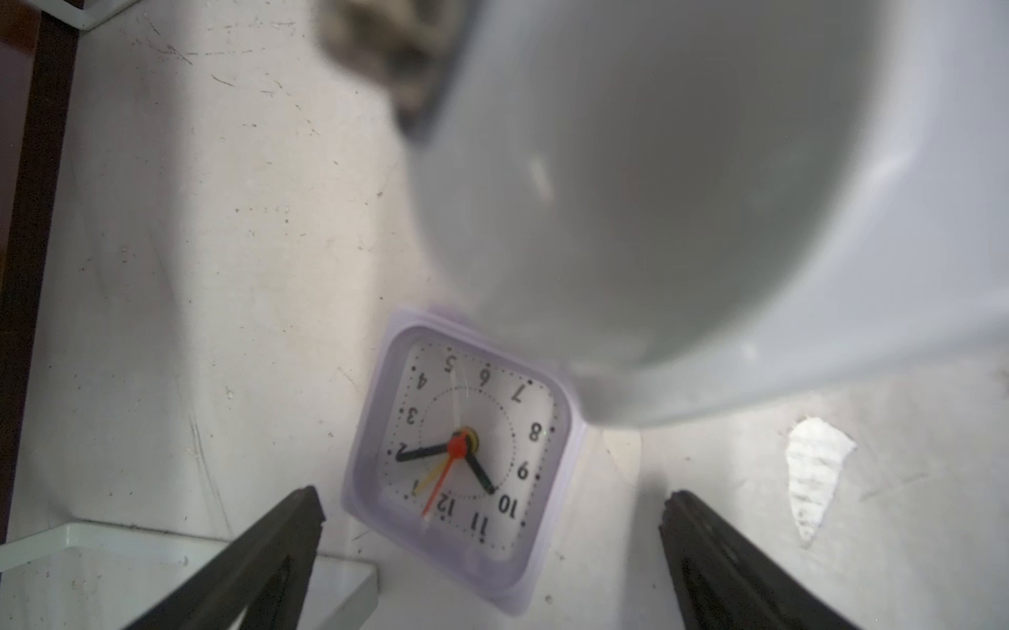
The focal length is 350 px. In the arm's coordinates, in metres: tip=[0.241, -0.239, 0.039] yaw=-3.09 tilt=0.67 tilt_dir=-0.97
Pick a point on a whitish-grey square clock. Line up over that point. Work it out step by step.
Whitish-grey square clock: pixel (459, 464)
Going straight down, the gripper lands at: (498, 509)
Error right in the picture ≈ -0.012 m
Error up in the picture ≈ 0.010 m
Picture right, in the arm's axes = (cos(yaw), sin(yaw)) = (cos(-3.09), sin(-3.09)) = (-0.999, -0.052)
Picture up, in the arm's axes = (-sin(yaw), cos(yaw)) = (0.052, -0.999)
Move = error right × picture right + error up × picture up = -0.012 × (-0.999, -0.052) + 0.010 × (0.052, -0.999) = (0.013, -0.009) m
Goal = tip + move = (0.241, -0.239) + (0.013, -0.009) = (0.254, -0.248) m
Length of the move = √(0.013² + (-0.009)²) = 0.016 m
Lined up already (within 0.02 m)? 0.016 < 0.02, so yes
